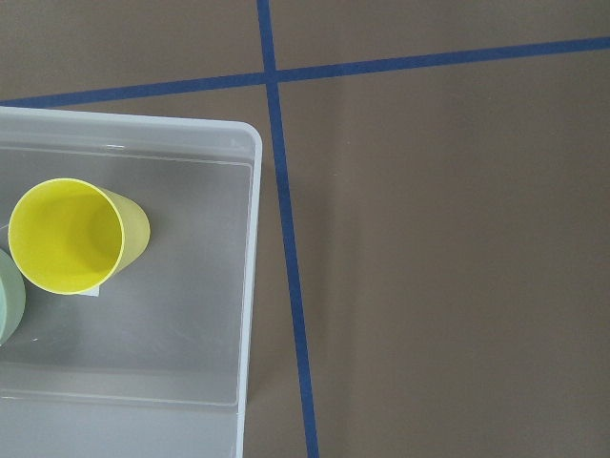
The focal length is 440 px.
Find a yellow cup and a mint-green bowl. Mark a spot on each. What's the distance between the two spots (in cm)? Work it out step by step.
Yellow cup: at (71, 237), depth ≈ 34.6 cm
Mint-green bowl: at (7, 295), depth ≈ 34.5 cm
Gap across the image ≈ 6.7 cm
Depth gap = 34.6 - 34.5 = 0.1 cm
Distance = √(gap across the image² + depth gap²) = √(6.7² + 0.1²) = 6.7 cm
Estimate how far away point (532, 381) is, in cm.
38.4
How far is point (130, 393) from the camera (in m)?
0.378
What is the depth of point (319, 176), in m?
0.373
